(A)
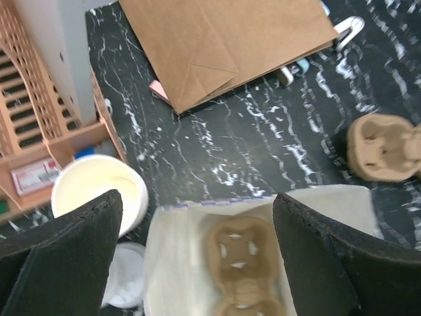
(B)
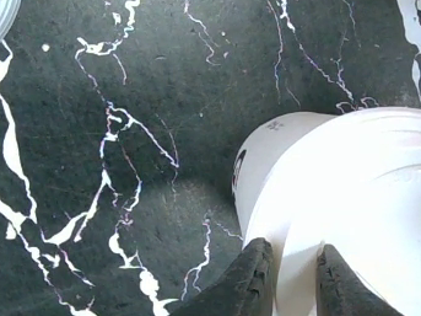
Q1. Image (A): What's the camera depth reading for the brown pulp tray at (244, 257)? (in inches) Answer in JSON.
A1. {"value_in": 17.7}

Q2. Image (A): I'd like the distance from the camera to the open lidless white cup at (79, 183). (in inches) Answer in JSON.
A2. {"value_in": 11.0}

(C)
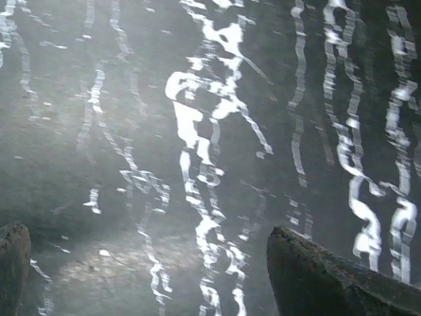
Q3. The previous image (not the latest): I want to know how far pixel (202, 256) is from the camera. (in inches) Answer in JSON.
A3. {"value_in": 10.5}

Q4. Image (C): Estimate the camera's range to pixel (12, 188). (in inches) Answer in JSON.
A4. {"value_in": 9.4}

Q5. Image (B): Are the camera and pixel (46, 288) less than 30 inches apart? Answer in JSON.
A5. {"value": true}

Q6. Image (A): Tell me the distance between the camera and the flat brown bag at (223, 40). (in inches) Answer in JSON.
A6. {"value_in": 19.0}

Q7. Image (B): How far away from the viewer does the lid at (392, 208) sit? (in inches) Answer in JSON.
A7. {"value_in": 5.7}

